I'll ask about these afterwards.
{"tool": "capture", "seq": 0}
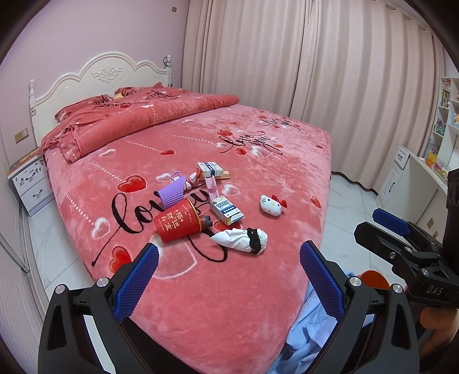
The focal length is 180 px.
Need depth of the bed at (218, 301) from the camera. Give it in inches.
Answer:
9.5 in
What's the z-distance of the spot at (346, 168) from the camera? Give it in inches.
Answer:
66.8 in
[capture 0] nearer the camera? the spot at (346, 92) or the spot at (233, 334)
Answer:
the spot at (233, 334)
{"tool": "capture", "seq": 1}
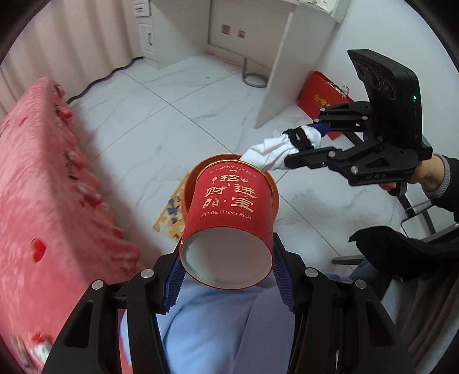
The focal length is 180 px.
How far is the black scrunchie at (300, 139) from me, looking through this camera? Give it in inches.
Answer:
6.3 in
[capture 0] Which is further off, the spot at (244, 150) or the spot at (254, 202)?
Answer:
the spot at (244, 150)
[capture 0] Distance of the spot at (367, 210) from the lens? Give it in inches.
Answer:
52.9 in
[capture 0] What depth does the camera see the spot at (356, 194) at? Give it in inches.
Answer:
61.5 in
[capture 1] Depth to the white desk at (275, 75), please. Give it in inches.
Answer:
23.8 in
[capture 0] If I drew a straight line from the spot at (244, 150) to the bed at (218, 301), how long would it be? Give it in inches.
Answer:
23.4 in
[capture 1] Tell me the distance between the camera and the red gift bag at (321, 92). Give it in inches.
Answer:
32.6 in
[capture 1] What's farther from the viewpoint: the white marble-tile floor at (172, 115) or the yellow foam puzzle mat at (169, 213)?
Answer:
the white marble-tile floor
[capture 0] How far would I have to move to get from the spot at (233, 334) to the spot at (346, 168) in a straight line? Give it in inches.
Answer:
82.5 in
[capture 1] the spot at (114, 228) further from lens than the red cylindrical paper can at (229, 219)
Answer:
yes
